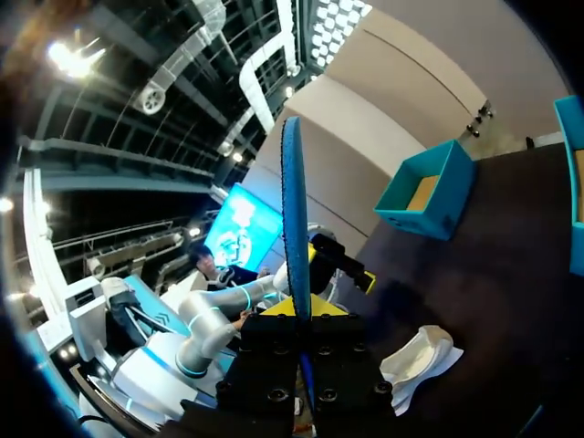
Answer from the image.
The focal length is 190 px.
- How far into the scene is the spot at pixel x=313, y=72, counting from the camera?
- roughly 481 cm
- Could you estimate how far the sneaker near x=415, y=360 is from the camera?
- roughly 28 cm
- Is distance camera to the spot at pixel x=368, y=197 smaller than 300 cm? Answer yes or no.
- yes
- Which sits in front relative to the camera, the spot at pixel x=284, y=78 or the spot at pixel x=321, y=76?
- the spot at pixel x=321, y=76
